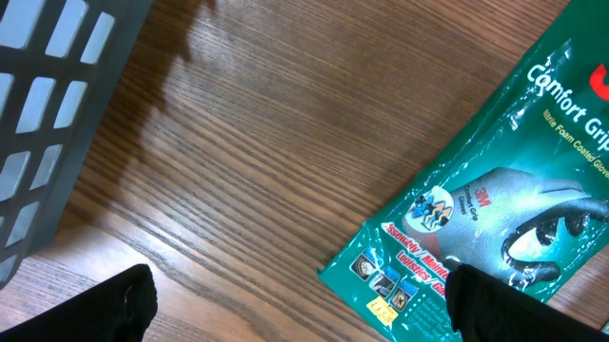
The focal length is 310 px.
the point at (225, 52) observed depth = 0.200 metres.
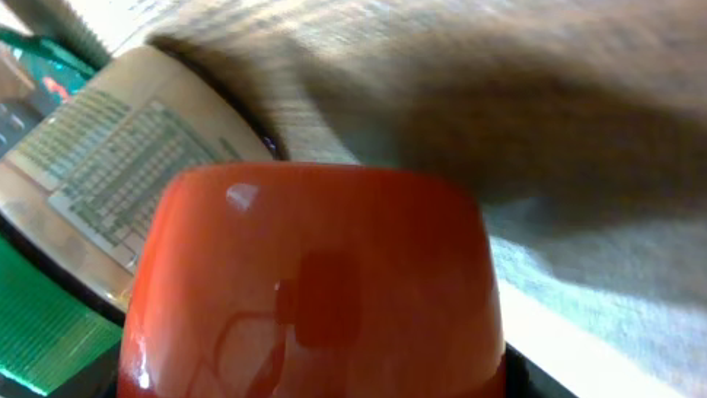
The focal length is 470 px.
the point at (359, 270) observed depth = 0.064 metres.
